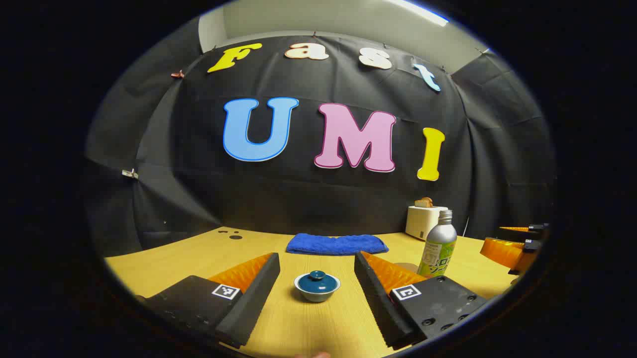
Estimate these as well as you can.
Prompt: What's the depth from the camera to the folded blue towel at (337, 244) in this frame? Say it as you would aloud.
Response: Fifty-three centimetres

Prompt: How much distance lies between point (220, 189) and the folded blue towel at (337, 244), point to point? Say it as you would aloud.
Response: Fifty-five centimetres

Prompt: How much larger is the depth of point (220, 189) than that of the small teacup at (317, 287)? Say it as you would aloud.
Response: Forty centimetres

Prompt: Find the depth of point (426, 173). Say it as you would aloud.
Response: Sixty-seven centimetres

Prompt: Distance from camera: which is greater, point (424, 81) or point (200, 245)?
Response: Point (424, 81)

